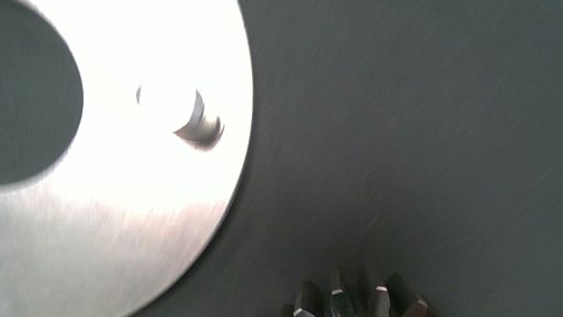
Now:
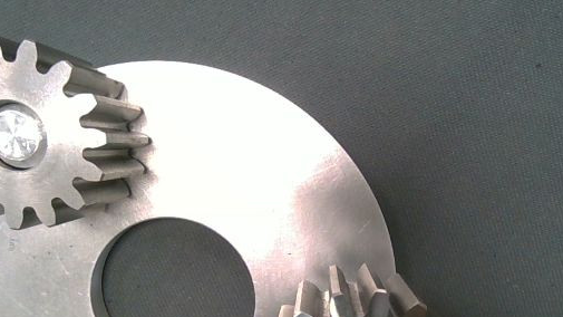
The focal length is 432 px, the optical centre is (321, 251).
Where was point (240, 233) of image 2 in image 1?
[65, 10]
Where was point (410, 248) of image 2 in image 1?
[273, 57]
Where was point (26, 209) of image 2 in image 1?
out of view
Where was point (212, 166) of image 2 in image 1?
out of view
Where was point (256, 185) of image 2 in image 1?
out of view
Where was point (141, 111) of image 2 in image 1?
out of view
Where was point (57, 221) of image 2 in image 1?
out of view
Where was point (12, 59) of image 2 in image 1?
out of view
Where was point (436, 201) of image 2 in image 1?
[302, 3]
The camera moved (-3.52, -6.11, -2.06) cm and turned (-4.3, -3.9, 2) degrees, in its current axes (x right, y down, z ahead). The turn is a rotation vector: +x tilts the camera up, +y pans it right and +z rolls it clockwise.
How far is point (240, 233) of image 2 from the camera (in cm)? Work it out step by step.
In image 1: (65, 10)
Lens distortion: small
Without the rotation = (65, 10) rotated by (4.3, 3.9, -2) degrees = (84, -15)
Disparity in y = -15 − 233 = -248 px
Pixels from centre = -15 − 251 = -266 px
Depth = (focal length × move down − pixels from centre × move ahead) ÷ disparity = (432 × (-6.11) − (-266) × (-2.06)) ÷ (-248) = (-2639.52 − 547.96) ÷ (-248) = -3187.48 ÷ (-248) = 12.9 cm
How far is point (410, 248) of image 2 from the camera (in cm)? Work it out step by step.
In image 1: (273, 57)
Lens distortion: small
Without the rotation = (273, 57) rotated by (4.3, 3.9, -2) degrees = (294, 19)
Disparity in y = 19 − 248 = -229 px
Pixels from centre = 19 − 251 = -232 px
Depth = (focal length × move down − pixels from centre × move ahead) ÷ disparity = (432 × (-6.11) − (-232) × (-2.06)) ÷ (-229) = (-2639.52 − 477.92) ÷ (-229) = -3117.44 ÷ (-229) = 13.6 cm
